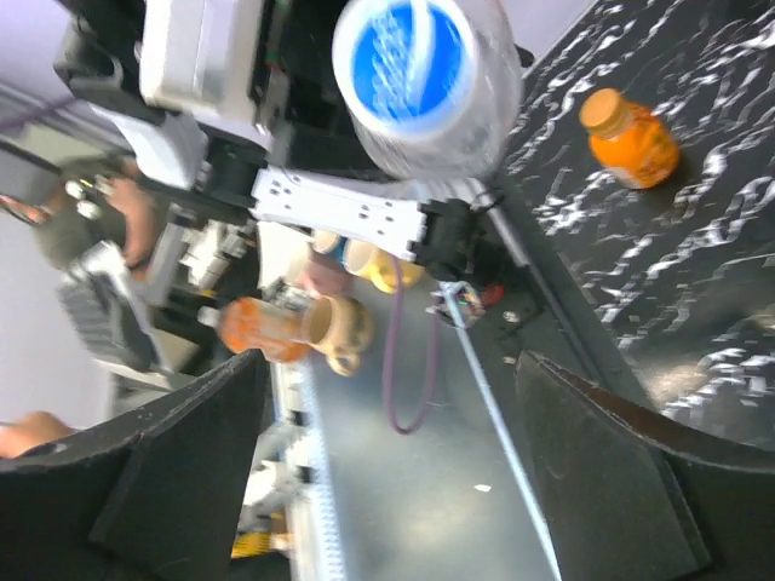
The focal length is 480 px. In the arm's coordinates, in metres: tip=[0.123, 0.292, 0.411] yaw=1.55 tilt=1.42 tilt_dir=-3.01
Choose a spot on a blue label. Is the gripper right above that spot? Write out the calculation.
Blue label: pixel (383, 49)
Going straight down, the gripper lands at: (734, 469)
Offset right in the image ≈ 0.059 m (measured parallel to the ground, though from here the point appears left of the landing spot)
Offset up in the image ≈ 0.033 m
Image right, in the arm's axes = (cos(yaw), sin(yaw)) = (cos(1.55), sin(1.55)) = (0.021, 1.000)
Image up, in the arm's axes = (-sin(yaw), cos(yaw)) = (-1.000, 0.021)
Move = offset right * image right + offset up * image up = 0.059 * (0.021, 1.000) + 0.033 * (-1.000, 0.021) = (-0.032, 0.060) m
Target = tip + move = (0.123, 0.292) + (-0.032, 0.060) = (0.091, 0.352) m
Distance to move = sqrt((-0.032)^2 + 0.060^2) = 0.068 m
Lined up (within 0.02 m)? 0.068 >= 0.02, so no
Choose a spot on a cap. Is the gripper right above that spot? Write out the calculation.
Cap: pixel (603, 111)
Going straight down, the gripper lands at: (734, 469)
Offset right in the image ≈ 0.017 m (measured parallel to the ground, though from here the point appears left of the landing spot)
Offset up in the image ≈ 0.307 m
Image right, in the arm's axes = (cos(yaw), sin(yaw)) = (cos(1.55), sin(1.55)) = (0.021, 1.000)
Image up, in the arm's axes = (-sin(yaw), cos(yaw)) = (-1.000, 0.021)
Move = offset right * image right + offset up * image up = 0.017 * (0.021, 1.000) + 0.307 * (-1.000, 0.021) = (-0.307, 0.023) m
Target = tip + move = (0.123, 0.292) + (-0.307, 0.023) = (-0.184, 0.315) m
Distance to move = sqrt((-0.307)^2 + 0.023^2) = 0.308 m
Lined up (within 0.02 m)? 0.308 >= 0.02, so no
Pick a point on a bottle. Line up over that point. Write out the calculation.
Bottle: pixel (631, 142)
Going straight down, the gripper lands at: (734, 469)
Offset right in the image ≈ 0.022 m (measured parallel to the ground, though from here the point appears left of the landing spot)
Offset up in the image ≈ 0.295 m
Image right, in the arm's axes = (cos(yaw), sin(yaw)) = (cos(1.55), sin(1.55)) = (0.021, 1.000)
Image up, in the arm's axes = (-sin(yaw), cos(yaw)) = (-1.000, 0.021)
Move = offset right * image right + offset up * image up = 0.022 * (0.021, 1.000) + 0.295 * (-1.000, 0.021) = (-0.295, 0.028) m
Target = tip + move = (0.123, 0.292) + (-0.295, 0.028) = (-0.172, 0.320) m
Distance to move = sqrt((-0.295)^2 + 0.028^2) = 0.296 m
Lined up already (within 0.02 m)? 0.296 >= 0.02, so no
